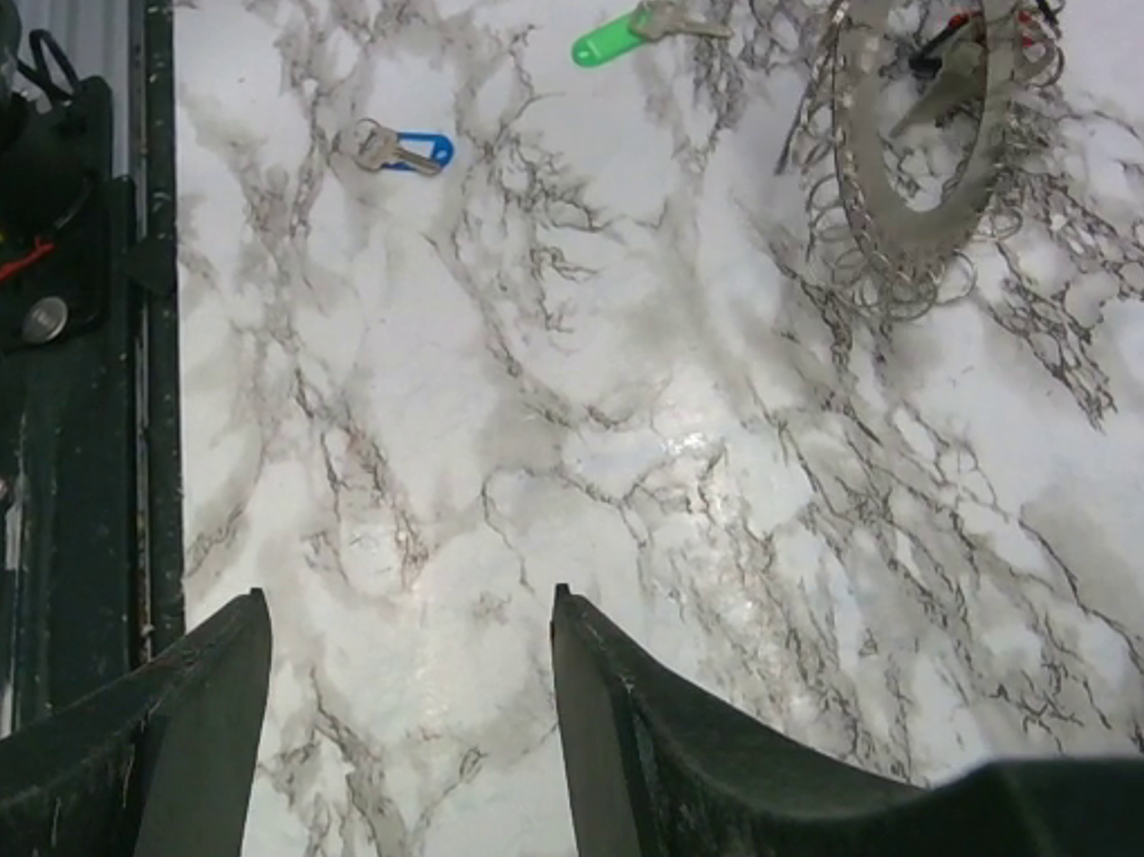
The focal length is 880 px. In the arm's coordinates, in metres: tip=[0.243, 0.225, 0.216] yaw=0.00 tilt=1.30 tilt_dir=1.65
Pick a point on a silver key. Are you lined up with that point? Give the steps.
Silver key: pixel (377, 146)
Spot straight below the gripper: (577, 766)
Gap right in the picture: about -0.083 m
Gap up in the picture: about 0.325 m
Picture right, in the arm's axes = (cos(yaw), sin(yaw)) = (cos(0.00), sin(0.00)) = (1.000, 0.000)
Picture up, in the arm's axes = (-sin(yaw), cos(yaw)) = (0.000, 1.000)
Move = gap right * picture right + gap up * picture up = -0.083 * (1.000, 0.000) + 0.325 * (0.000, 1.000) = (-0.083, 0.325) m
Goal = tip + move = (0.243, 0.225) + (-0.083, 0.325) = (0.160, 0.550) m
Length of the move = sqrt((-0.083)^2 + 0.325^2) = 0.335 m
Lined up (within 0.02 m)? 0.335 >= 0.02, so no
